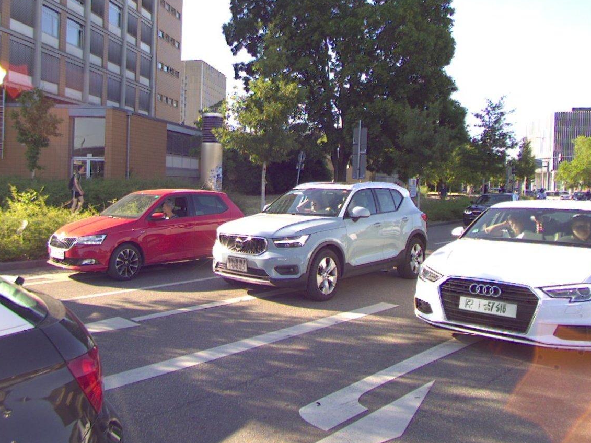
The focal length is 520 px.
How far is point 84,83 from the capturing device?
4282 centimetres

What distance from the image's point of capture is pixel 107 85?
47.1 m

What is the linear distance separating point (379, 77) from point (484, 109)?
6841 millimetres

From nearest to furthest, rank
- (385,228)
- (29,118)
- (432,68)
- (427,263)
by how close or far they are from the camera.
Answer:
(427,263) → (385,228) → (29,118) → (432,68)

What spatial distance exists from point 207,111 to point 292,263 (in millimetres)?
16194

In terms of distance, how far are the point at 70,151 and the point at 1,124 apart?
4110 millimetres

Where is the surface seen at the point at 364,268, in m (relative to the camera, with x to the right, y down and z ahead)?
(1.01, 0.67, 8.12)

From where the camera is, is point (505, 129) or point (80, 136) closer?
point (80, 136)

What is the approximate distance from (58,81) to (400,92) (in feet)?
87.4

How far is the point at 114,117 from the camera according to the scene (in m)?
26.0

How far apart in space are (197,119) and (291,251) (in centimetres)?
2069

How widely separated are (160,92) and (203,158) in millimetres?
40181

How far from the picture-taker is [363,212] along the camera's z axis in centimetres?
789

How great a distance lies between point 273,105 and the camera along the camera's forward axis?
1437 cm

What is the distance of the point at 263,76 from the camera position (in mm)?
14651

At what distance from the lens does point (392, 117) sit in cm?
3413

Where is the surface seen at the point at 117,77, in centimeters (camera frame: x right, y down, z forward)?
(-1754, -1374, 4864)

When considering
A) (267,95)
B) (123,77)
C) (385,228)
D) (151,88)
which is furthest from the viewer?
(151,88)

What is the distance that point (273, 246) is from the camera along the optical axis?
22.9 feet

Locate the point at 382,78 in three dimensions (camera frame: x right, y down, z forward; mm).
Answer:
(5398, -8666, 33303)

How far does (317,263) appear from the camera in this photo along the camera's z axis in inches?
281

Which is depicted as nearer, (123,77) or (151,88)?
(123,77)

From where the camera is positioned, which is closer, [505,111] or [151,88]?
[505,111]
